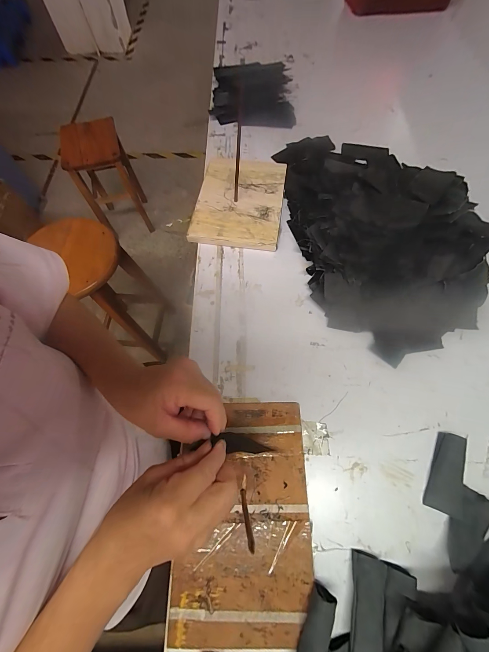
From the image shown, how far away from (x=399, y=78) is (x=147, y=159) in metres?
1.67

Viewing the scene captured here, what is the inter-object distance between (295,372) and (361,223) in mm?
287

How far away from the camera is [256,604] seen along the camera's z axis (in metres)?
0.32

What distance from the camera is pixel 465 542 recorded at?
33.7cm

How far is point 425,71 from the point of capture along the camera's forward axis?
825mm

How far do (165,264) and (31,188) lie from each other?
105.4 centimetres

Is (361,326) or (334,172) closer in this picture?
(361,326)

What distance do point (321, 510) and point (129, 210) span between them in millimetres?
1850

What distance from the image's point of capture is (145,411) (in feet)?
0.72

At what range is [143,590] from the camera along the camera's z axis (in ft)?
1.21

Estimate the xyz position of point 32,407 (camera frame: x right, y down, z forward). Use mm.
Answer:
(-173, 67, 215)

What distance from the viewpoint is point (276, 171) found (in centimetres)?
61.7

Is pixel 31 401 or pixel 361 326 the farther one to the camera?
pixel 361 326

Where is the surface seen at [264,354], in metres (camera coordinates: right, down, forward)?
(0.035, 0.050, 0.459)

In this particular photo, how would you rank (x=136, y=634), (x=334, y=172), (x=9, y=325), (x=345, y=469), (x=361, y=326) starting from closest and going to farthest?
(x=9, y=325) → (x=345, y=469) → (x=361, y=326) → (x=334, y=172) → (x=136, y=634)

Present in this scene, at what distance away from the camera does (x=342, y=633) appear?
0.31 meters

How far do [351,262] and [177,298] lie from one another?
1093mm

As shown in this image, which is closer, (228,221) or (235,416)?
(235,416)

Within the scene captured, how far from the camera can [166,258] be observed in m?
1.53

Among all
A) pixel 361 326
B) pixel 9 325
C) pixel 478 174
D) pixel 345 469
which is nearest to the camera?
pixel 9 325

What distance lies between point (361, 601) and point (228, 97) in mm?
1065

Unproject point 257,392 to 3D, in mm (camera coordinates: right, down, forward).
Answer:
(21, 108, 430)

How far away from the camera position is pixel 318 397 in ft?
1.39
